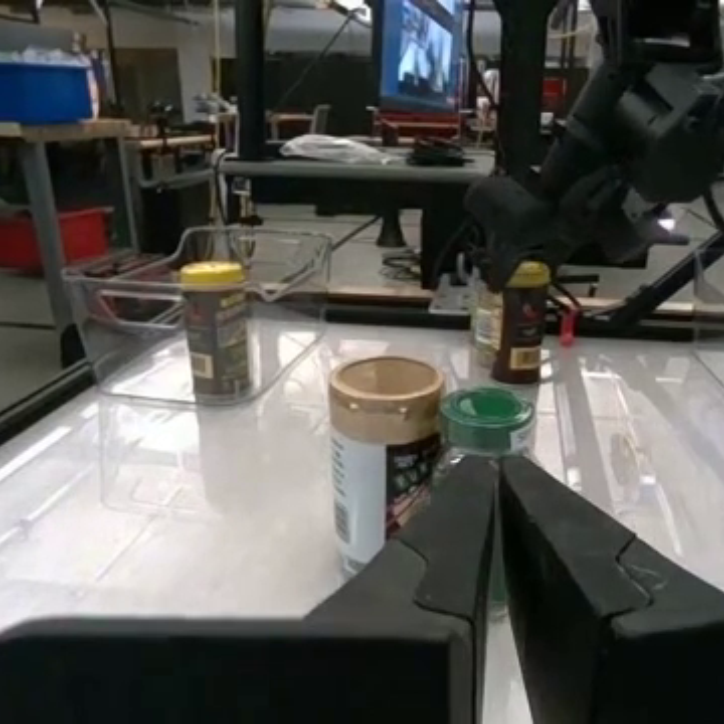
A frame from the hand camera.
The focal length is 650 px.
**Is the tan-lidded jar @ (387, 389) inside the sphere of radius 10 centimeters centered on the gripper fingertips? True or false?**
false

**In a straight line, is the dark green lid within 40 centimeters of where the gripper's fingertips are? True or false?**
true

